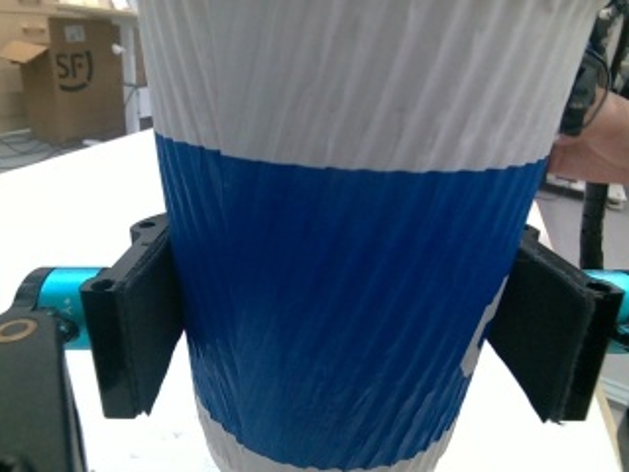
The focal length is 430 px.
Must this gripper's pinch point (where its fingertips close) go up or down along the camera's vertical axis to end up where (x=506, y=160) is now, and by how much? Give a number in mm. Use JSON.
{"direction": "up", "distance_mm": 18}

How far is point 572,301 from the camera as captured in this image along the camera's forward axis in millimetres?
74

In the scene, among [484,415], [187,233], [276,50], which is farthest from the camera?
[484,415]

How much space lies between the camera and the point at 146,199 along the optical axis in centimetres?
40.5

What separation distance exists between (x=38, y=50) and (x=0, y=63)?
1.216ft

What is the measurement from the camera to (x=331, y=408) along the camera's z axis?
7.2 cm

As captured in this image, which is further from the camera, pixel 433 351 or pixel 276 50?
pixel 433 351

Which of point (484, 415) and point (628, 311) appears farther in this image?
point (484, 415)

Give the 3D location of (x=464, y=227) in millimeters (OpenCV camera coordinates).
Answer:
(21, -1, 62)

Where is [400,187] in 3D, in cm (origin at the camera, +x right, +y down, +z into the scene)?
(1.1, -0.6, 5.7)

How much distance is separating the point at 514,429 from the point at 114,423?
0.649 feet

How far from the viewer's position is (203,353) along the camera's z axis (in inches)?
3.19

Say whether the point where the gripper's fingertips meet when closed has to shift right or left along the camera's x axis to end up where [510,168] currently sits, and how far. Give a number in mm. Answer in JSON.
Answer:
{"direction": "right", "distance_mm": 24}

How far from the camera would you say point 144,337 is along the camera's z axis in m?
0.076

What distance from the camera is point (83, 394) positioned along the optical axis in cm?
20.3

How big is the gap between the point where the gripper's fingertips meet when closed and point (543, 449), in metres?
0.179

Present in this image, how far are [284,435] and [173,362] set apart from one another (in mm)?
174

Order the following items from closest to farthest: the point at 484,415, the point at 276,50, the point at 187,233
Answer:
the point at 276,50
the point at 187,233
the point at 484,415

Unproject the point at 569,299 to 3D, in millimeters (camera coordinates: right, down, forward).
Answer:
(43, 11, 75)

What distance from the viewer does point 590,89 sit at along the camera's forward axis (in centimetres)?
27.9

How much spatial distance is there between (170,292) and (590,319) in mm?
75

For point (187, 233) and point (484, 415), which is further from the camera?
point (484, 415)

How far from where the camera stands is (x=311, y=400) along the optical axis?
0.071 m

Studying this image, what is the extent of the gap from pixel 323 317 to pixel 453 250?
0.070 ft

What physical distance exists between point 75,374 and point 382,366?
0.668 ft

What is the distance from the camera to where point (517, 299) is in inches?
3.48

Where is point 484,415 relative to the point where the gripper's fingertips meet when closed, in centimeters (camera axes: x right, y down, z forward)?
(8.6, 8.7, 11.5)
